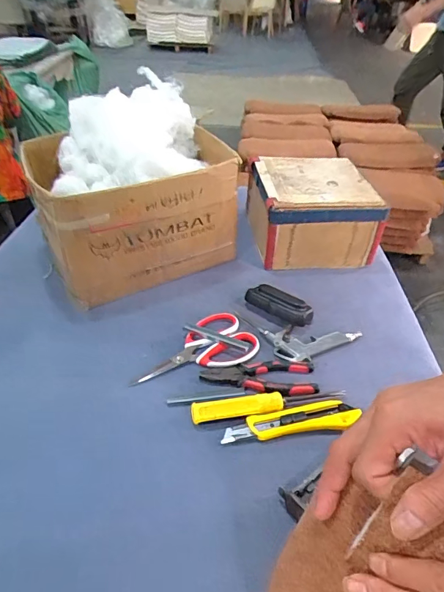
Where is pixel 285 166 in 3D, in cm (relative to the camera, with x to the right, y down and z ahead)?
(12.4, -25.4, 84.8)

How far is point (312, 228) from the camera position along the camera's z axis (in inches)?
29.27

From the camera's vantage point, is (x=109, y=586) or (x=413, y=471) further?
(x=109, y=586)

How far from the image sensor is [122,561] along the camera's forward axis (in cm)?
41.4

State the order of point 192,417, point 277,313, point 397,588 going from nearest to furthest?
1. point 397,588
2. point 192,417
3. point 277,313

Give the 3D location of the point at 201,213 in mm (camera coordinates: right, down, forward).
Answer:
(-33, -133, 697)

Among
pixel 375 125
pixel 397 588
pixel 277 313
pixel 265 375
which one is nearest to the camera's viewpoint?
pixel 397 588

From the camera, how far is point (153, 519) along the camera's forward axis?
0.449m

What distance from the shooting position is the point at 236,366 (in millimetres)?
600

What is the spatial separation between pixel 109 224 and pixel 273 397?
334 millimetres

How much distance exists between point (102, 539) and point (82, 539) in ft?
0.063

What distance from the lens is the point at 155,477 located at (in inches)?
19.03

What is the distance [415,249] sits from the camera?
2069mm

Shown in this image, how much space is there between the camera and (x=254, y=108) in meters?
2.703

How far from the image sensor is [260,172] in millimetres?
831

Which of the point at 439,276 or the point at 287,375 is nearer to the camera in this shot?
the point at 287,375

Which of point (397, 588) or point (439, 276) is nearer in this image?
point (397, 588)

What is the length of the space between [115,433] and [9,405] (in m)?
0.146

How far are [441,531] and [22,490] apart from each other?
0.409m

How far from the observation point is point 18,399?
54.9cm

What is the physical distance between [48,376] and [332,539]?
0.412 m

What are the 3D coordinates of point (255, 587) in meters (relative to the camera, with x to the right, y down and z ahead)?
(0.031, 0.270, 0.400)

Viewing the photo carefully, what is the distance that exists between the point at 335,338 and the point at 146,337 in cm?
28.4
